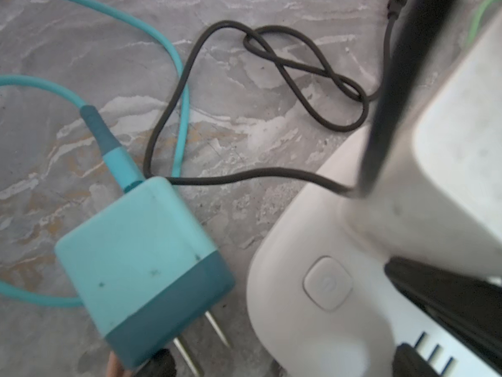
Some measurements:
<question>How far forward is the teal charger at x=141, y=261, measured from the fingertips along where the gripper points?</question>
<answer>Approx. 1.0 centimeters.</answer>
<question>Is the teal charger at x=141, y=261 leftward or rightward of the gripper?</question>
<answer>Left.</answer>
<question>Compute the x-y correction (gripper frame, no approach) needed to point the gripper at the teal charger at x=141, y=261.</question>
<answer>Left by 4.4 centimeters / up by 3.2 centimeters.</answer>
